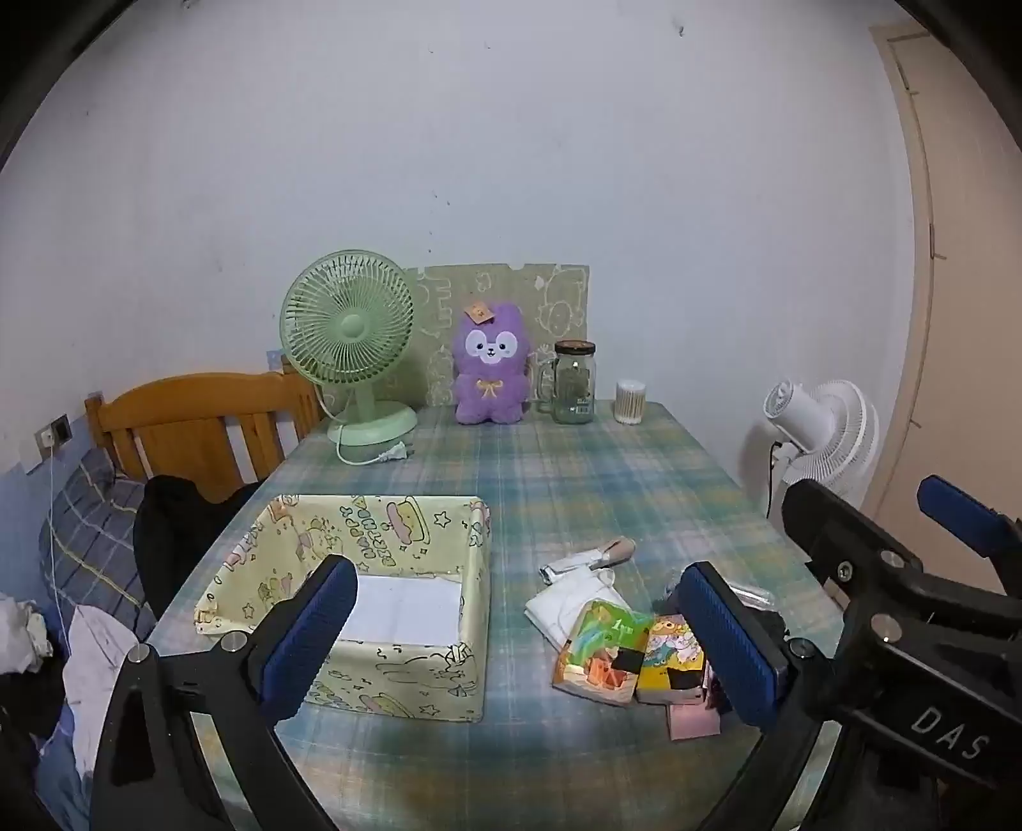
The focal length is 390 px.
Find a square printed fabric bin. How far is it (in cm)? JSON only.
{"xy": [388, 535], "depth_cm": 32.8}
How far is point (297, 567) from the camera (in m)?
0.323
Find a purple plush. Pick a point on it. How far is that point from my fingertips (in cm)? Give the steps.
Where the fingertips would meet: pixel (514, 549), depth ≈ 13.1 cm
Purple plush: pixel (491, 353), depth ≈ 67.6 cm
Forward = object depth − fingertip depth = 67.6 − 13.1 = 54.5 cm
Right of the fingertips ≈ -4.1 cm
Down from the fingertips ≈ -20.0 cm
Straight-line distance = √(forward² + right² + down²) = √(54.5² + (-4.1)² + (-20.0)²) = 58.2 cm
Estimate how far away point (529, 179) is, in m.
0.614
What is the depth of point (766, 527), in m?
0.413
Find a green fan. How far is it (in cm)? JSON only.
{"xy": [345, 316], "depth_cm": 51.1}
